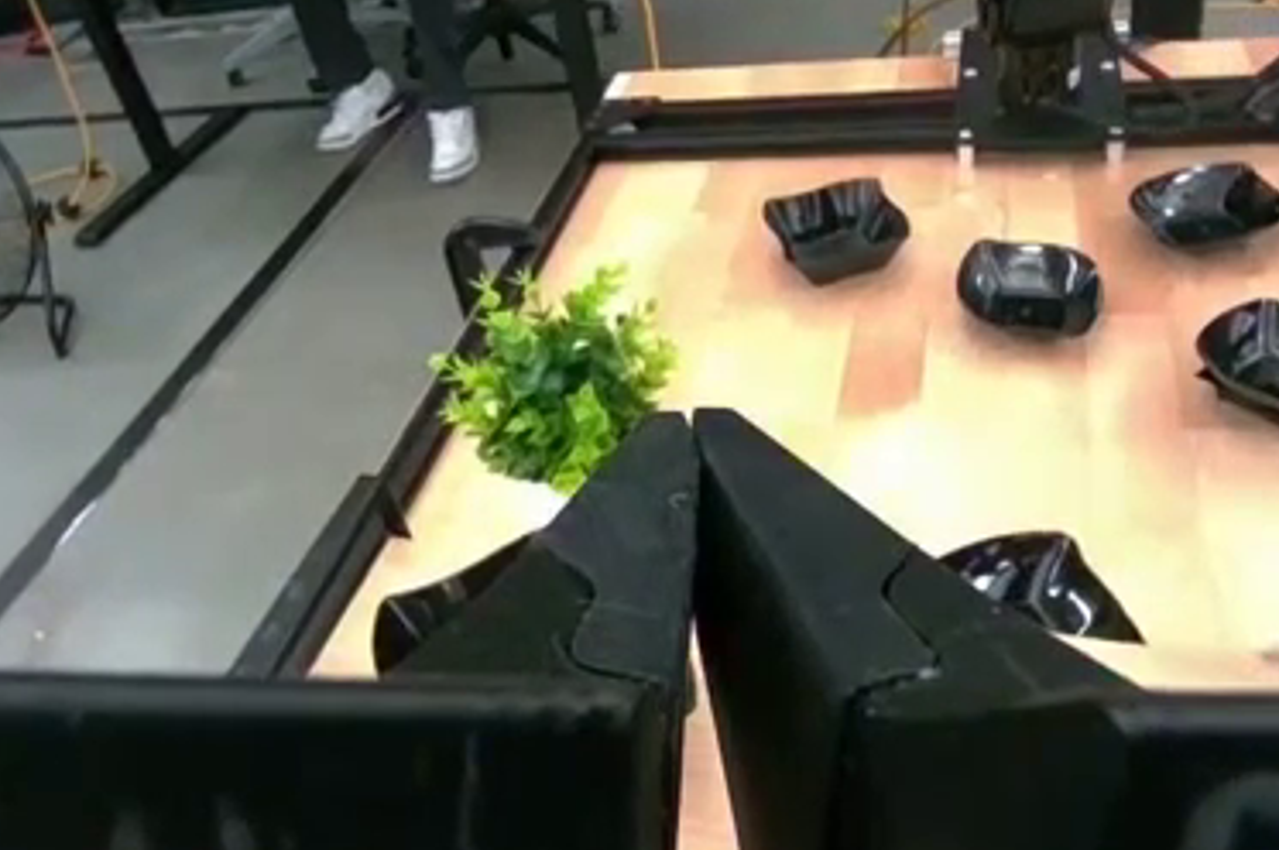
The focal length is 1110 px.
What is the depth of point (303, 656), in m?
0.578
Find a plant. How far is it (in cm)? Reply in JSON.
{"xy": [557, 389], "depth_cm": 54.7}
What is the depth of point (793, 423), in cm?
66.5
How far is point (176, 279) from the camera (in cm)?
244.2
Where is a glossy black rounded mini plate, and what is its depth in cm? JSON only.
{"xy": [1030, 286], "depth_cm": 67.1}
